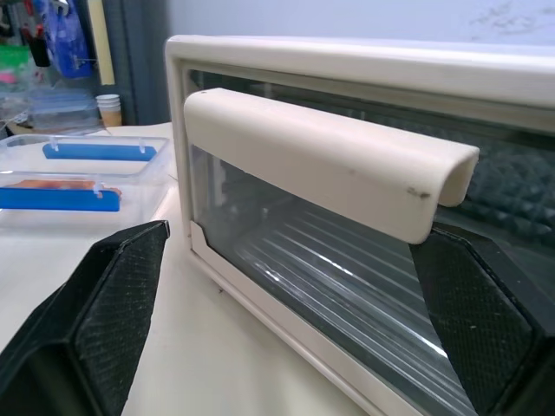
Q: From the camera's viewpoint, is the handle near (321, 155) closer in than pixel (447, 241)?
A: No
Q: Can you tell how far pixel (265, 84) is from the camera? Answer in a sentence.
A: The camera is separated from pixel (265, 84) by 0.186 m.
Q: I want to know how far pixel (127, 204) is from the camera. Answer in a sentence.
A: The camera depth at pixel (127, 204) is 0.363 m.
Q: Roughly how far is the handle near (321, 155) from pixel (499, 295) in the actual scene? Answer in a sentence.
A: The vector from the handle near (321, 155) to pixel (499, 295) has a length of 0.060 m.
Q: What's the camera's distance to pixel (328, 153)? Answer in a sentence.
A: In this image, the depth of pixel (328, 153) is roughly 0.103 m.
Q: Work out how far pixel (179, 52) is from the camera's viewpoint. Answer in a sentence.
A: Pixel (179, 52) appears at a camera distance of 0.212 m.
Q: How much farther from the viewer is pixel (318, 72) than pixel (499, 295)? Answer in a sentence.
A: Pixel (318, 72) is farther from the camera than pixel (499, 295) by 0.088 m.
Q: How far is pixel (265, 84) located from pixel (127, 204)? Answer in a sentence.
A: The distance of pixel (265, 84) from pixel (127, 204) is about 0.241 m.
